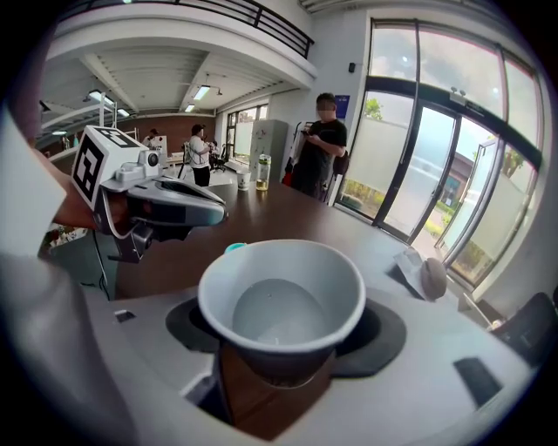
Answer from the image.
(1) Can you estimate how far pixel (283,209) is from pixel (357,205)?
[A] 1.22 m [B] 2.43 m [C] 4.81 m
Solution: B
(2) Can you tell me which is farther away, pixel (364,185) or pixel (335,232)?
[A] pixel (335,232) [B] pixel (364,185)
Solution: B
(3) Which is the more distant of pixel (397,164) and pixel (357,205)?
[A] pixel (397,164) [B] pixel (357,205)
Solution: B
(4) What is the depth value of pixel (230,239)?
[A] 0.33 m [B] 0.06 m [C] 0.11 m [D] 0.19 m
Solution: A
